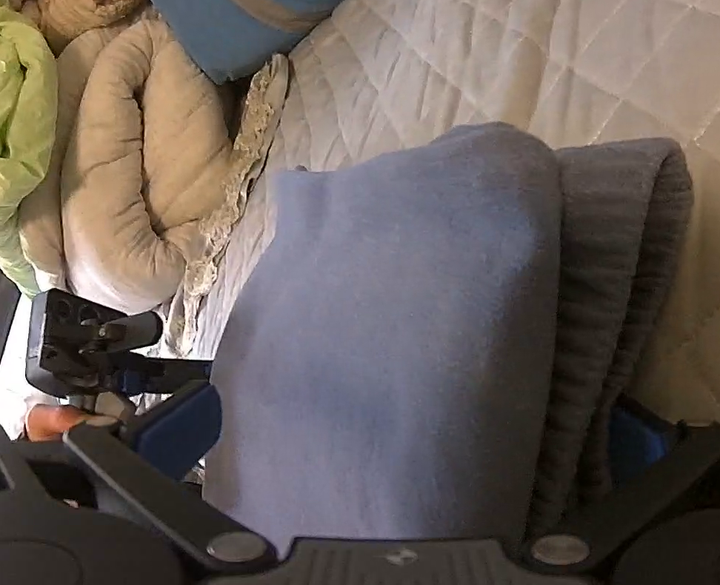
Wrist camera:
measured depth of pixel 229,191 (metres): 0.677
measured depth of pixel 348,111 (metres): 0.444
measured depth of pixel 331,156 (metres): 0.439
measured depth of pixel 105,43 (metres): 0.760
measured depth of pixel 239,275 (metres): 0.547
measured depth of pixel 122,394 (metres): 0.360
